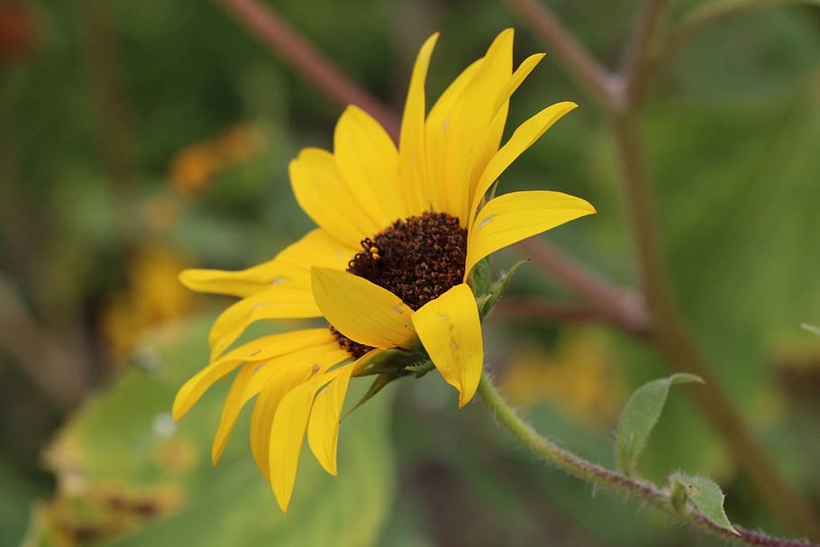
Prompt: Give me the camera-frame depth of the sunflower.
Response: 248 mm

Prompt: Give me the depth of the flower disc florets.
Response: 241 mm

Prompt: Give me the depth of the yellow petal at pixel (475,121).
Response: 230 mm

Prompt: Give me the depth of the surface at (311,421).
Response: 213 mm

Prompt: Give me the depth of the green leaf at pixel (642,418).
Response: 217 mm

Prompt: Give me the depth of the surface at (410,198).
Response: 248 mm

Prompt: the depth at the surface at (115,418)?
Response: 358 mm

